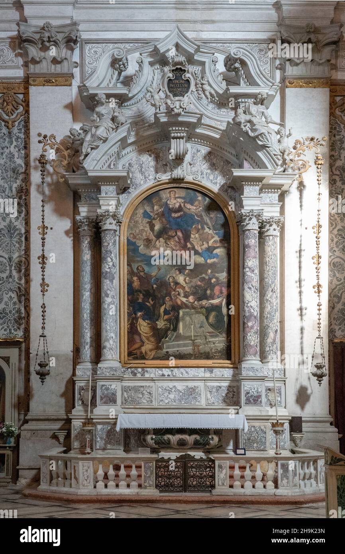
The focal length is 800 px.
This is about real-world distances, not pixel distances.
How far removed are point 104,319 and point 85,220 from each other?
172 cm

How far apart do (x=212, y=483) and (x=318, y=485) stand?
1624 millimetres

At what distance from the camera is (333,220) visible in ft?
46.1

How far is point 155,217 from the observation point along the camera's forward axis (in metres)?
13.8

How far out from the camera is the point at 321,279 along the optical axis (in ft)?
45.1

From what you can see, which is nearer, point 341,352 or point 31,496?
point 31,496

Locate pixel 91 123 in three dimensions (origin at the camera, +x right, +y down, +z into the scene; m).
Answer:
(-1.43, -2.70, 14.01)

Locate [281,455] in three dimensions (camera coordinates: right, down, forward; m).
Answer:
(1.59, 2.61, 11.70)

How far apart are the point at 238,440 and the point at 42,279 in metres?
4.25

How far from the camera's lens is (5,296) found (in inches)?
547

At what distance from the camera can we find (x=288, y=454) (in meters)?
12.3

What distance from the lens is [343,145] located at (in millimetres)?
14180

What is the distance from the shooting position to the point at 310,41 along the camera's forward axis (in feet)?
45.6

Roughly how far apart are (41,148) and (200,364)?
15.2 feet

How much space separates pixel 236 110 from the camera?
13.5m

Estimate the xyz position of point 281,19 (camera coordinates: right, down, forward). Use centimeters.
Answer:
(192, -454, 1408)

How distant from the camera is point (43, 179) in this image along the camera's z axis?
13.7m

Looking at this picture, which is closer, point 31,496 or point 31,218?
point 31,496

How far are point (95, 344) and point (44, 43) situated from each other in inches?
208

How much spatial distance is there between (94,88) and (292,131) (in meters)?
3.49
